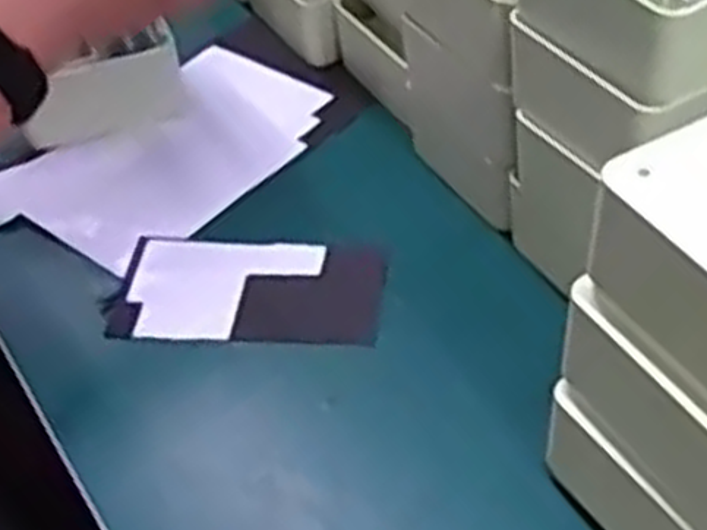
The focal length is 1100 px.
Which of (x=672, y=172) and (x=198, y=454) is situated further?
(x=198, y=454)

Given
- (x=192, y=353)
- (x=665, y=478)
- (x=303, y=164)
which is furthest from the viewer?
(x=303, y=164)

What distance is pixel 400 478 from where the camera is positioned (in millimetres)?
497

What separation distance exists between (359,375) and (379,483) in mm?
69

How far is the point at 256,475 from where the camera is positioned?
51.8 centimetres

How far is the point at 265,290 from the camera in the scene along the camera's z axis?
606 millimetres

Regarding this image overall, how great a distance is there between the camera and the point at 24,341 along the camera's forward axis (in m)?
0.612

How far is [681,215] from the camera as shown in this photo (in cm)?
37.6

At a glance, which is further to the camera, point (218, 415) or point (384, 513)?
point (218, 415)

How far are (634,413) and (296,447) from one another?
0.526 ft

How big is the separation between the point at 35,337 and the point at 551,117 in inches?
11.69

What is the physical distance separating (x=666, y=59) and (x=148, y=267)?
12.10 inches

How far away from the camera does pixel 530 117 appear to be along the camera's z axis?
54.1 cm

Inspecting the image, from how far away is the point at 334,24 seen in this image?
28.82 inches

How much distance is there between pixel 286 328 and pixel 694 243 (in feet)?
0.882

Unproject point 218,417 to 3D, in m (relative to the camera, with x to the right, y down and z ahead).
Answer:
(-0.065, 0.075, 0.547)

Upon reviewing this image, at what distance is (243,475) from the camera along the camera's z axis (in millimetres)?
518

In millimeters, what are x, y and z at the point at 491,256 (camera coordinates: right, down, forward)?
(75, -4, 602)

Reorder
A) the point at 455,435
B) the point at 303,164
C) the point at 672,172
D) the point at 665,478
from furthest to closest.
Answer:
the point at 303,164 > the point at 455,435 > the point at 665,478 > the point at 672,172

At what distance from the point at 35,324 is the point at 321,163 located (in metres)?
0.187

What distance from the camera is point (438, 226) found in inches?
24.46

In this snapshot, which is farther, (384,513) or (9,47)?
(9,47)

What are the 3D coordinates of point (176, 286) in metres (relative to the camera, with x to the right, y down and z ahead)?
(-0.094, 0.012, 0.608)
